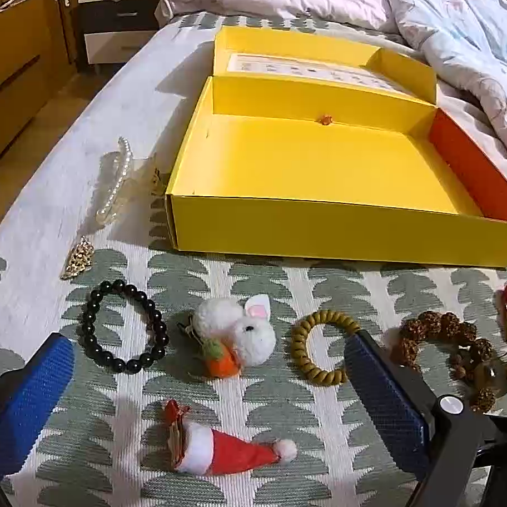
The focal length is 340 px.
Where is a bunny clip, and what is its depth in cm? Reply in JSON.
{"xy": [235, 337], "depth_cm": 19.1}
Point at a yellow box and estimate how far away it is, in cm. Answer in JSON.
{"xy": [319, 146], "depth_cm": 37.4}
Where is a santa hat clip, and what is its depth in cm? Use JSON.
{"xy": [202, 450], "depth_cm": 14.9}
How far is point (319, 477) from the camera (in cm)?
15.9
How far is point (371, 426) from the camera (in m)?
0.180
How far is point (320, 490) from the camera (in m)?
0.153
